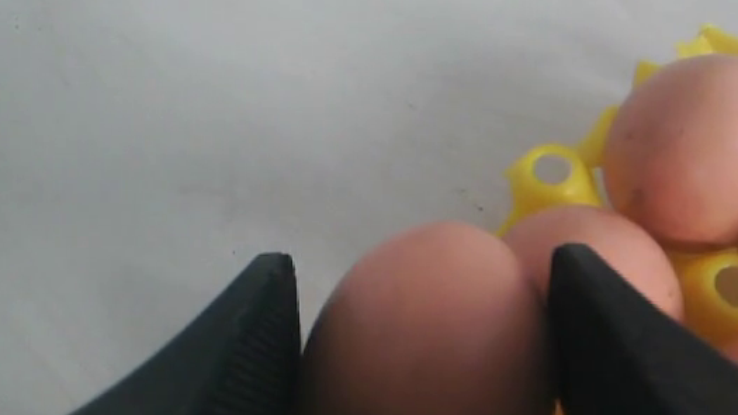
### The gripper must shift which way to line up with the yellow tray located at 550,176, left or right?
Right.

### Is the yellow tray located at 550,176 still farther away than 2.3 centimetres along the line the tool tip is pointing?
Yep.

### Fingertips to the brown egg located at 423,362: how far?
2.4 centimetres.

